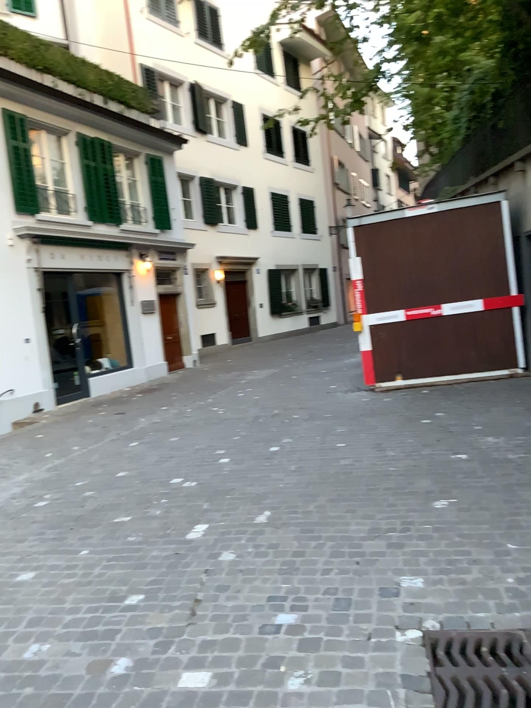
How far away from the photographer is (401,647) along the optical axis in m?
2.30

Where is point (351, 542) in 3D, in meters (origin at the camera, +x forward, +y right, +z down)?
(3.30, 0.49, 1.10)

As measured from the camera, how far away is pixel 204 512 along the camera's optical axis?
4125 mm

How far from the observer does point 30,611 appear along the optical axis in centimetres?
294

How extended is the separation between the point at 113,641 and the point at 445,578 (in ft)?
5.06

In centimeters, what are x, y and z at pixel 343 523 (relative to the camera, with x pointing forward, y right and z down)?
(360, 48, 108)

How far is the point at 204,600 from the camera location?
2.83 metres

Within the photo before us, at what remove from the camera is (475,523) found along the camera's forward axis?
131 inches

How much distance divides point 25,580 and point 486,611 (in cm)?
243

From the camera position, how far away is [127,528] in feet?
13.0

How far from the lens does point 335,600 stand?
2695mm

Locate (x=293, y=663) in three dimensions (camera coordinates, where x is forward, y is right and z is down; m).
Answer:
(2.27, 0.11, 1.23)

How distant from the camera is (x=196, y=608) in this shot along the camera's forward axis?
9.09 feet

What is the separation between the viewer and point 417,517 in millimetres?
3525
